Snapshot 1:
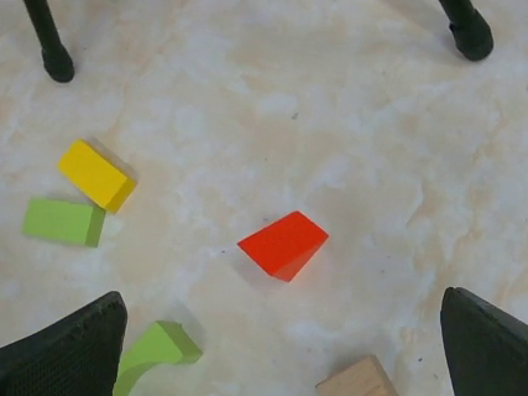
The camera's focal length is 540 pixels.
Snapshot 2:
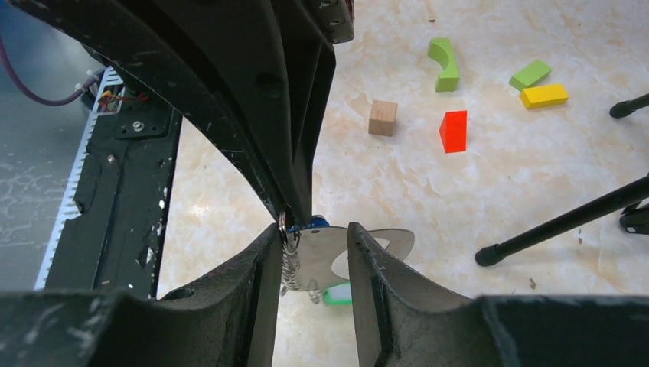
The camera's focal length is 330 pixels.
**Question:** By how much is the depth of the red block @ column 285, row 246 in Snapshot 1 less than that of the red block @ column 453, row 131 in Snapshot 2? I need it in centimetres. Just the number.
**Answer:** 11.0

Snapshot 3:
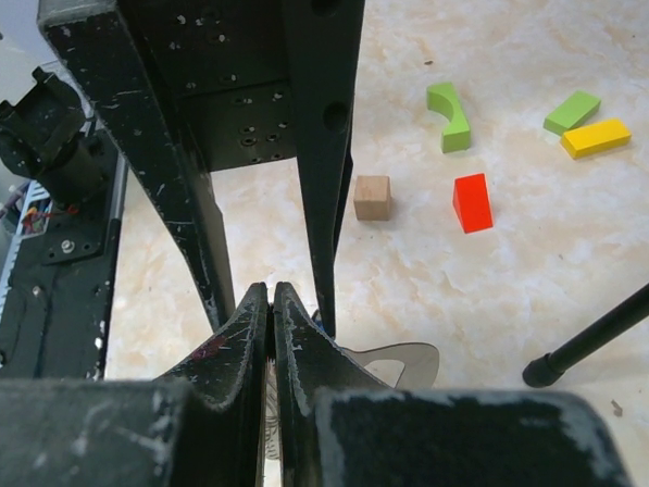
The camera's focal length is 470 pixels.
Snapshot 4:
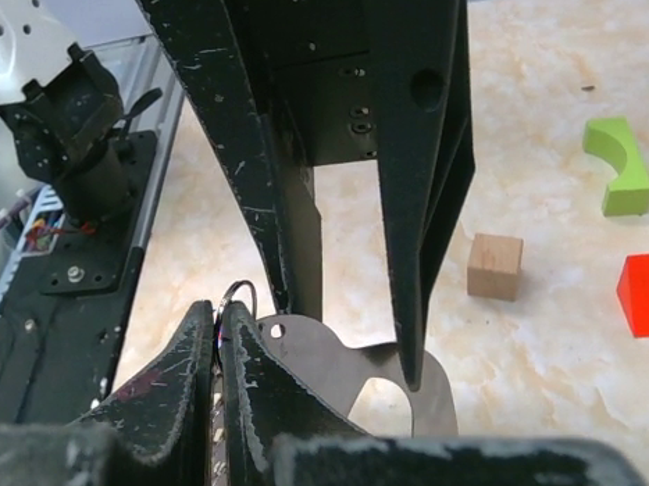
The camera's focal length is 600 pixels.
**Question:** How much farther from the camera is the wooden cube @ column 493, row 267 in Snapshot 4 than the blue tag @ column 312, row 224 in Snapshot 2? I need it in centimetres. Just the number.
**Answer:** 21.7

